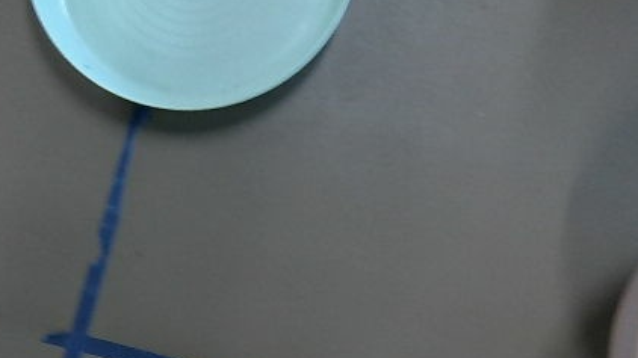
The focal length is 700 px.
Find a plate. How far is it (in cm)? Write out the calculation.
Position in the image: (177, 12)
Endpoints: (37, 14), (342, 14)
Size in pixels = 342 - 37 = 305 px
True size ≈ 17.0 cm
Distance = focal length · true size / size in pixels = 700 · 17.0 / 305 = 39.0 cm
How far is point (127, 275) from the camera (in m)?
0.40
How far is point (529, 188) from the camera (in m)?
0.39
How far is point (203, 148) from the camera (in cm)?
40.1
